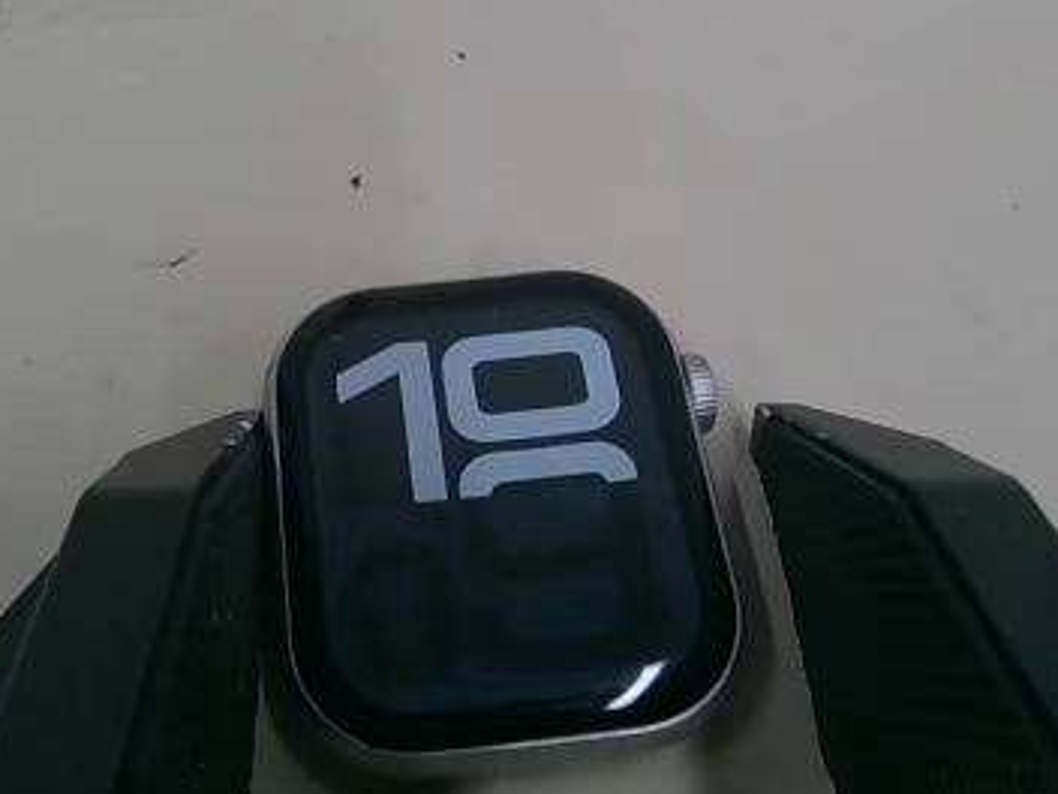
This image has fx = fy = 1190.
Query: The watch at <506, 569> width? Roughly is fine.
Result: 35 millimeters
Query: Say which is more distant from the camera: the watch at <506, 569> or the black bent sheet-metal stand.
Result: the watch
